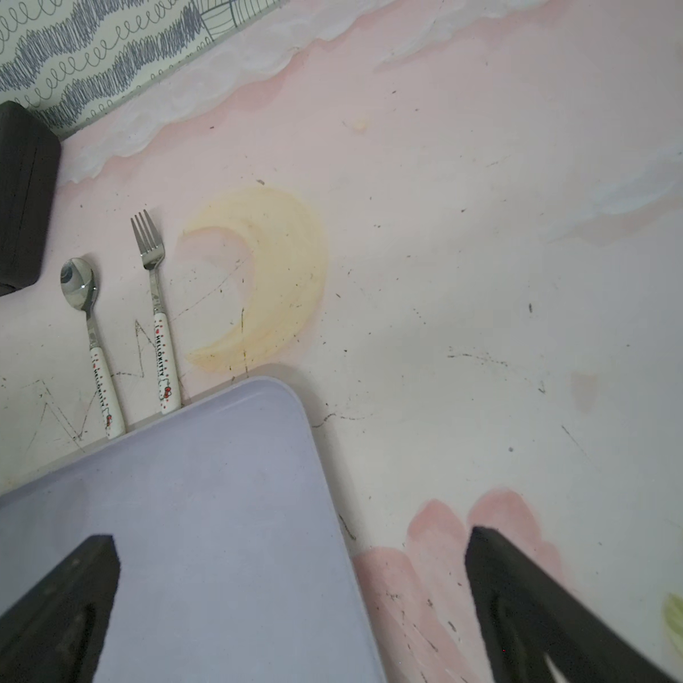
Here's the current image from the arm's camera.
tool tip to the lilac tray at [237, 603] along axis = 3.0 inches
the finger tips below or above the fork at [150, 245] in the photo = below
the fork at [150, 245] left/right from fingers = left by 5.1 inches
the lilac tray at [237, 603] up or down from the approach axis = down
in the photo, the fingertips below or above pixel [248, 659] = above
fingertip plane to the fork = 11.4 inches
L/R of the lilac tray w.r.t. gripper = left
